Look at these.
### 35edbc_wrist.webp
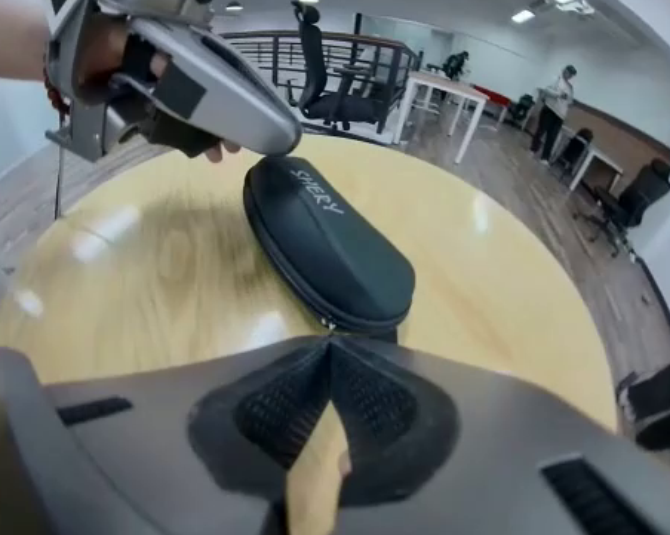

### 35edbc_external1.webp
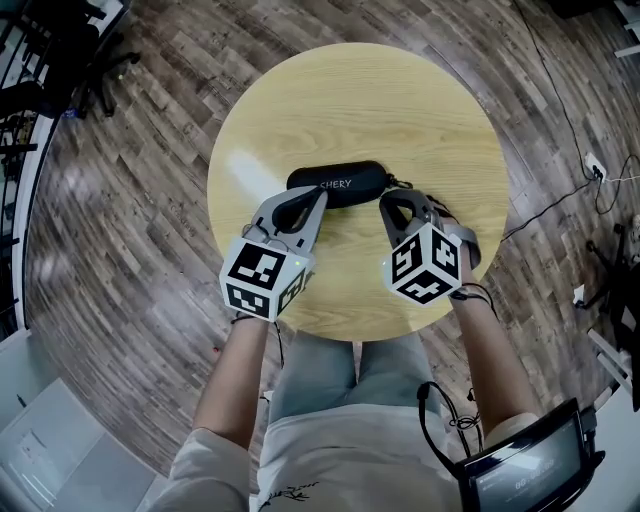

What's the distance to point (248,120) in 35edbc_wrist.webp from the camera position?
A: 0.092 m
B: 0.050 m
A
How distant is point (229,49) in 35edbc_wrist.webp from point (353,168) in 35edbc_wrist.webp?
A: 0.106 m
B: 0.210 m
B
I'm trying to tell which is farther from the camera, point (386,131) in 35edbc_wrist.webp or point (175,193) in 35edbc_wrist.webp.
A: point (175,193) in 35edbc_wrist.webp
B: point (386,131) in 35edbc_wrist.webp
B
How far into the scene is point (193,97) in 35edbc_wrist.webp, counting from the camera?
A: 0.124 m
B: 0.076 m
B
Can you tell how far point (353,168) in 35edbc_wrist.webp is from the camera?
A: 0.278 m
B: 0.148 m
A
